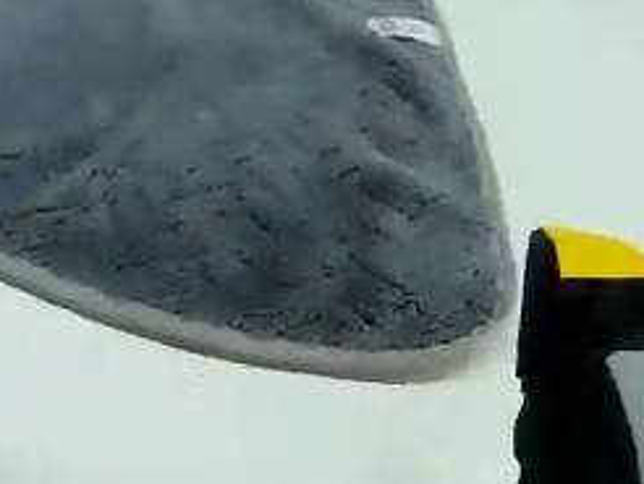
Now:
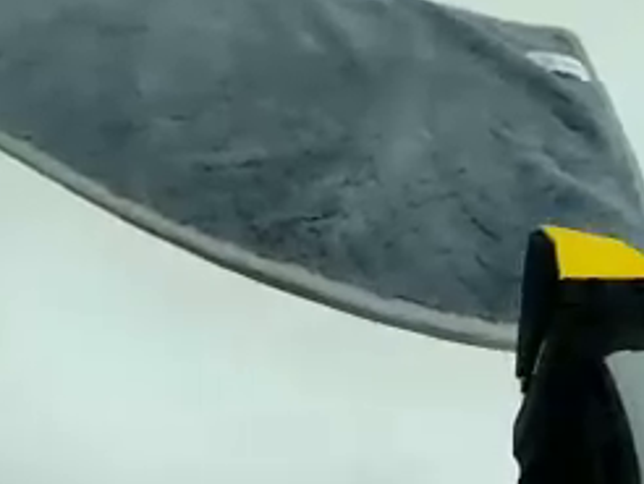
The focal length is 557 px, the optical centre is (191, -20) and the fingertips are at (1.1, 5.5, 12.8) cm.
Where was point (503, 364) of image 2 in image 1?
[266, 381]
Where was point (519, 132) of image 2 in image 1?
[330, 108]
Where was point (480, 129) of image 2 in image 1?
[282, 108]
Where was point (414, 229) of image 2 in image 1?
[170, 225]
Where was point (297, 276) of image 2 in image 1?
[27, 272]
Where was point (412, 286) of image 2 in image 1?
[152, 289]
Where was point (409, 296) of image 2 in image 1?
[146, 300]
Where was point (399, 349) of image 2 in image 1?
[130, 360]
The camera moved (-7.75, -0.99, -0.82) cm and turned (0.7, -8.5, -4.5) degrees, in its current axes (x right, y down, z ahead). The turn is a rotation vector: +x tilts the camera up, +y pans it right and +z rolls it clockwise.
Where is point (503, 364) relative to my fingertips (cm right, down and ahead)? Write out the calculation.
Match in image 1: (266, 381)
Lens distortion: too large to triangulate
Depth ≈ 13.4 cm
Right of the camera ≈ 10.7 cm
Down from the camera ≈ 13.2 cm
Offset = (right, down, depth) - fingertips = (10.7, 13.2, 13.4) - (1.1, 5.5, 12.8) = (9.6, 7.7, 0.6) cm
Between the fingers? no
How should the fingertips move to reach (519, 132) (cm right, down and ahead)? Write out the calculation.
Match in image 1: (330, 108)
Lens distortion: too large to triangulate
Depth ≈ 26.1 cm
Right of the camera ≈ 18.1 cm
Down from the camera ≈ 8.4 cm
Offset = (right, down, depth) - fingertips = (18.1, 8.4, 26.1) - (1.1, 5.5, 12.8) = (17.0, 2.9, 13.3) cm
Between the fingers? no
